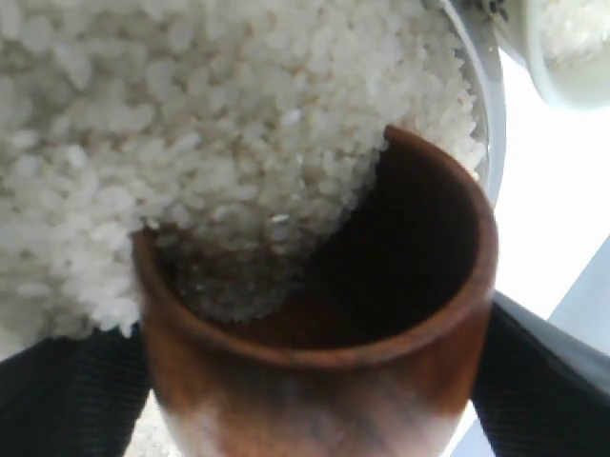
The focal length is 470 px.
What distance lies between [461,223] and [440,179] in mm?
10

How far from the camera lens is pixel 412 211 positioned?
11.0 cm

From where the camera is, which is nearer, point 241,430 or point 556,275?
point 241,430

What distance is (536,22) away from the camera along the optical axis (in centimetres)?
10.4

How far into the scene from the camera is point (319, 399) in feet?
0.232

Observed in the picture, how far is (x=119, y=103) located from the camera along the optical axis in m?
0.070

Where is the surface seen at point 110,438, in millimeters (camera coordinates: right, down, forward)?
(-37, 44, 91)

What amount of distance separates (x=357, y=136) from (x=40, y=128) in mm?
59

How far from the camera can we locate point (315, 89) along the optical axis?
8.9cm

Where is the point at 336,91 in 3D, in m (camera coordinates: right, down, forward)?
(0.007, -0.023, 0.093)

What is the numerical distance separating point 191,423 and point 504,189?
0.607 ft

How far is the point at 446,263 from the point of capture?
10.6 cm

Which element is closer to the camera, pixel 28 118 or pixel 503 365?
pixel 28 118

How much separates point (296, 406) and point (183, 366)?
2.0cm

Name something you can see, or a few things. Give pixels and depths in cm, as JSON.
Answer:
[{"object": "steel plate", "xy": [484, 105], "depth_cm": 13.7}, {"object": "rice", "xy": [191, 124], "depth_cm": 7.8}, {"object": "wooden cup", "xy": [325, 371], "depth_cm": 6.8}]

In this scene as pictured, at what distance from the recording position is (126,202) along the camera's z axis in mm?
77

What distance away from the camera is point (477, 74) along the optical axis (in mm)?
128

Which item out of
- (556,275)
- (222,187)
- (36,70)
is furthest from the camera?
(556,275)
